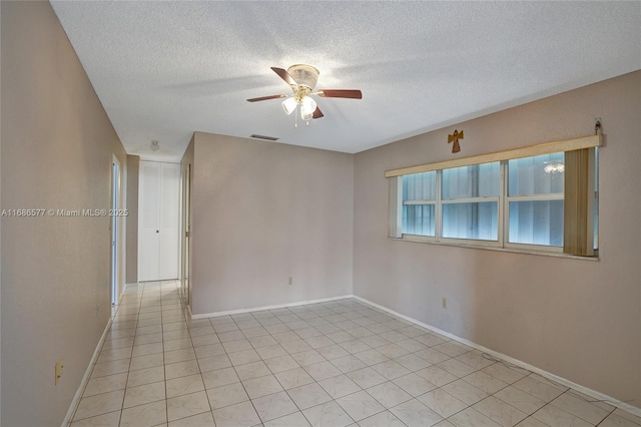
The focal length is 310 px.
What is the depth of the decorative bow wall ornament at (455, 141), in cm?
352.3
